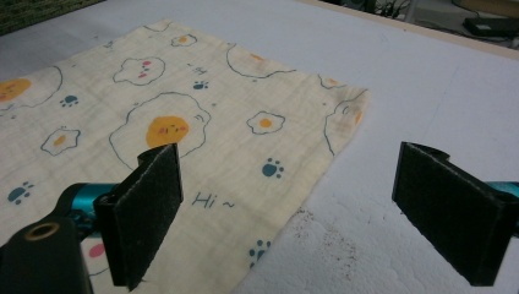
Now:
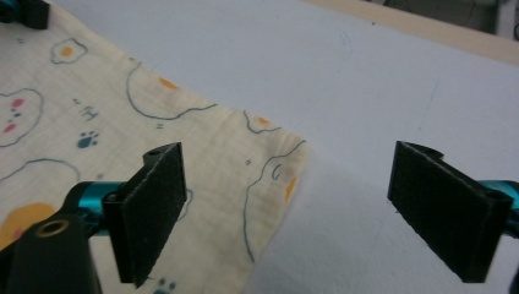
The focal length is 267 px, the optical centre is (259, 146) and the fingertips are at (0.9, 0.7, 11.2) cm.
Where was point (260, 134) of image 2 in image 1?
[330, 89]
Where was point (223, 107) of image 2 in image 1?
[300, 72]
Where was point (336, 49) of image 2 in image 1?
[378, 43]
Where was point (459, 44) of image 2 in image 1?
[471, 47]
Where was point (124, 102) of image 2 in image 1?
[225, 66]
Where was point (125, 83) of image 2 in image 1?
[225, 57]
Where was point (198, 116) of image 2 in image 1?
[283, 76]
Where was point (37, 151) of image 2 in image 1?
[165, 88]
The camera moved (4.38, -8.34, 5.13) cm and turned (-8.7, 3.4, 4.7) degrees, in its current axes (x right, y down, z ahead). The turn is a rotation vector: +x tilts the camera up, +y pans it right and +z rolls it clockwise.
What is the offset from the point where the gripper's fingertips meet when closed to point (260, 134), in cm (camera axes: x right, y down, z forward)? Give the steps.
Same point in image 1: (330, 89)
Lens distortion: small
Corrected for the turn = (330, 89) rotated by (8.7, -3.4, -4.7) degrees = (309, 41)
Disparity in y = 41 - 134 = -93 px
Pixels from centre = 41 - 146 = -105 px
Depth = (focal length * move down - pixels from centre * move ahead) / disparity = (267 * (-8.34) - (-105) * 5.13) / (-93) = (-2226.78 - (-538.65)) / (-93) = -1688.13 / (-93) = 18.2 cm
Right of the camera = (x - centre x) * depth / focal length = (260 - 259) * 18.2 / 267 = 0.1 cm
Down from the camera = (y - centre y) * depth / focal length = (134 - 146) * 18.2 / 267 = -0.8 cm
From the fingertips = (right, down, depth) - fingertips = (0.1, -0.8, 18.2) - (0.9, 0.7, 11.2) = (-0.8, -1.5, 7.0) cm
Between the fingers? no
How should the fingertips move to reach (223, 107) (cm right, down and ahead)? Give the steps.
Same point in image 1: (300, 72)
Lens distortion: small
Corrected for the turn = (300, 72) rotated by (8.7, -3.4, -4.7) degrees = (278, 24)
Disparity in y = 24 - 107 = -83 px
Pixels from centre = 24 - 146 = -122 px
Depth = (focal length * move down - pixels from centre * move ahead) / disparity = (267 * (-8.34) - (-122) * 5.13) / (-83) = (-2226.78 - (-625.86)) / (-83) = -1600.92 / (-83) = 19.3 cm
Right of the camera = (x - centre x) * depth / focal length = (223 - 259) * 19.3 / 267 = -2.6 cm
Down from the camera = (y - centre y) * depth / focal length = (107 - 146) * 19.3 / 267 = -2.8 cm
From the fingertips = (right, down, depth) - fingertips = (-2.6, -2.8, 19.3) - (0.9, 0.7, 11.2) = (-3.5, -3.5, 8.1) cm
Between the fingers? no
